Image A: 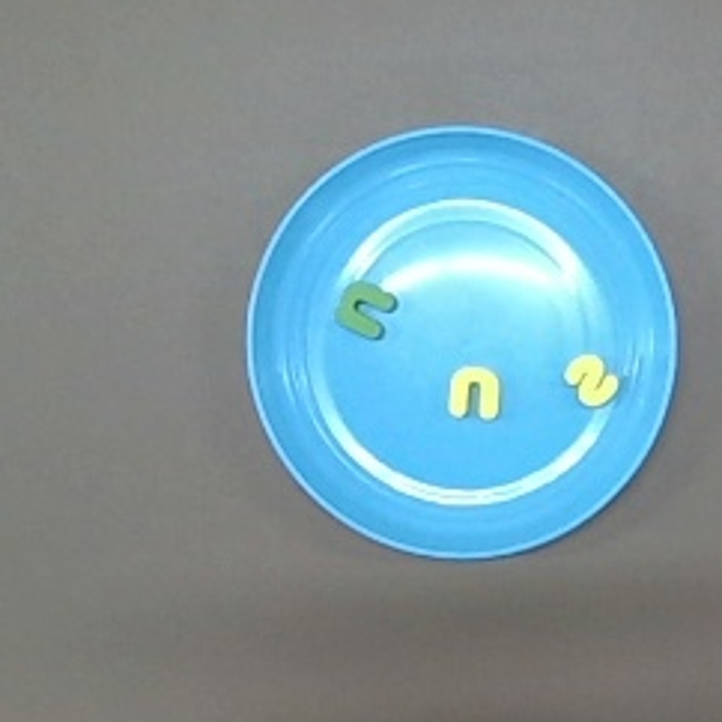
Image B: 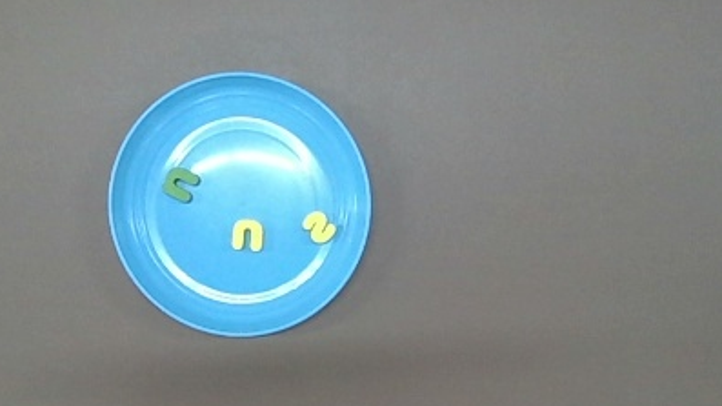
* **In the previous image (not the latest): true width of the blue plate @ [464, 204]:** 0.200m
